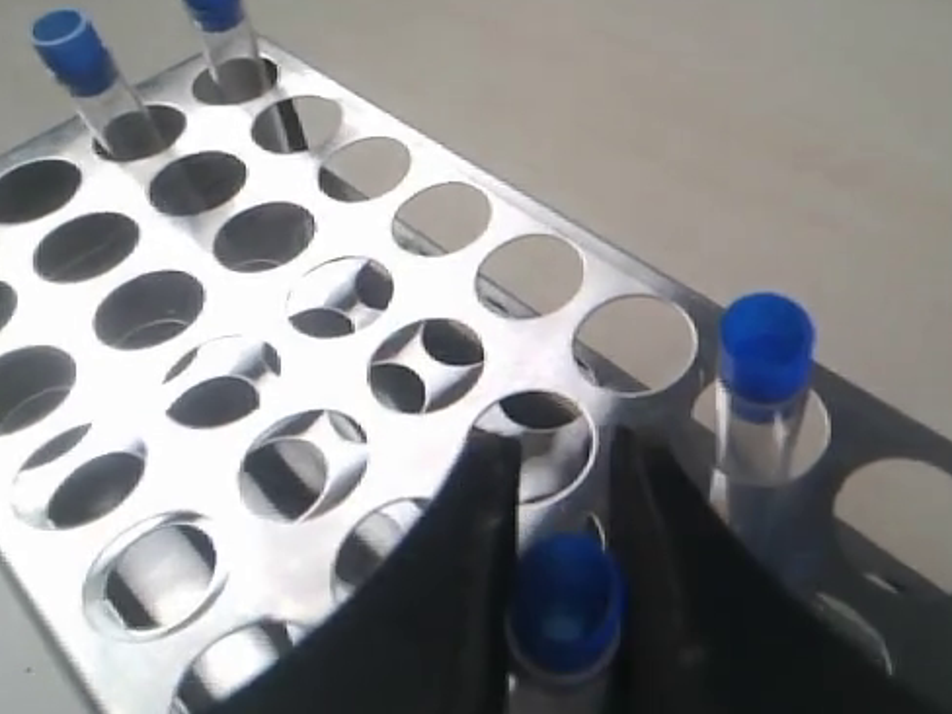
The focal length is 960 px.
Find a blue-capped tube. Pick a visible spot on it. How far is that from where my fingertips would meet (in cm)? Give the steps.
Where the fingertips would meet: pixel (566, 499), depth: about 12.0 cm
Blue-capped tube: pixel (69, 41), depth: about 18.7 cm
Forward = object depth - fingertip depth = 18.7 - 12.0 = 6.7 cm
Right of the fingertips: about -9.6 cm
Down from the fingertips: about -7.1 cm
Straight-line distance = sqrt(forward^2 + right^2 + down^2) = sqrt(6.7^2 + (-9.6)^2 + (-7.1)^2) = 13.7 cm
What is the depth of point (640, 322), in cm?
28.4
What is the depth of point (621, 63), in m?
0.38
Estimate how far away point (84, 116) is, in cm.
20.9
